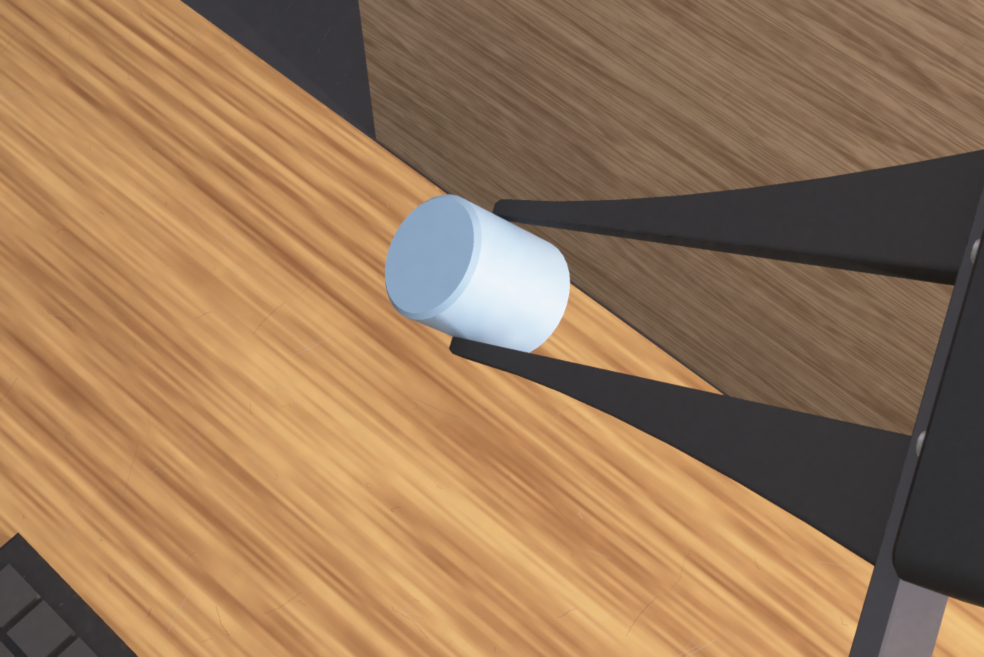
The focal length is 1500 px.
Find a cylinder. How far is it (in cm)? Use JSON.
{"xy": [476, 275], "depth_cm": 33.0}
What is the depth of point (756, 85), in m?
0.960
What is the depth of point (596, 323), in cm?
58.0
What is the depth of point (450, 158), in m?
1.340
